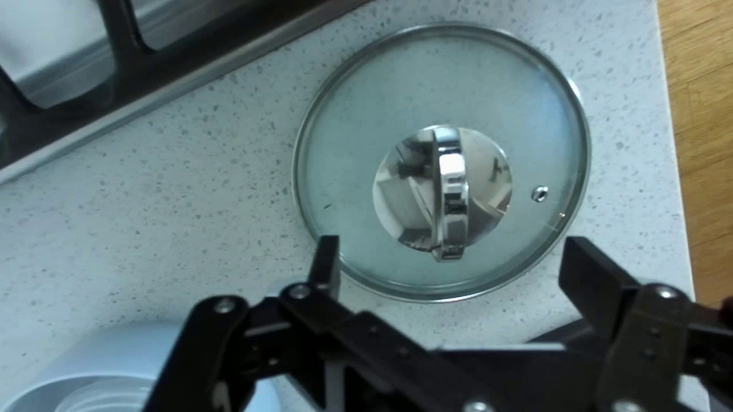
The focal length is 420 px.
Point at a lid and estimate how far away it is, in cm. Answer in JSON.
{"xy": [412, 177], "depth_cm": 25.5}
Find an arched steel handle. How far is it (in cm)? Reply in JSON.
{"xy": [452, 189], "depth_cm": 19.7}
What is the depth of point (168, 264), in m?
0.278
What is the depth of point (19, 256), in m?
0.273
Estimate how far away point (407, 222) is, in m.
0.269
